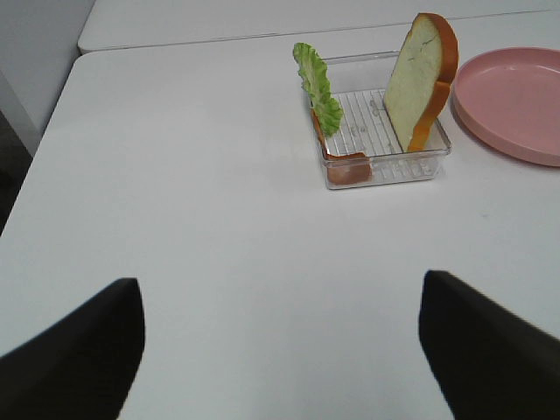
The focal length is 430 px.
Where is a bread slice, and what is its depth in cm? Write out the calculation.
Location: (424, 70)
Edge pixels: (399, 141), (444, 18)
Span in the image = √((444 − 399)² + (141 − 18)²) = 131 px
True span ≈ 13.9 cm
Distance from the camera = focal length × true span / span in the image = 430 × 13.9 / 131 = 45.6 cm
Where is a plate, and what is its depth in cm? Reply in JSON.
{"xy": [506, 89], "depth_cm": 56.8}
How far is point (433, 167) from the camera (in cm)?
46.4
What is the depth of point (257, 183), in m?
0.489
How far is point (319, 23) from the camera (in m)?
0.718
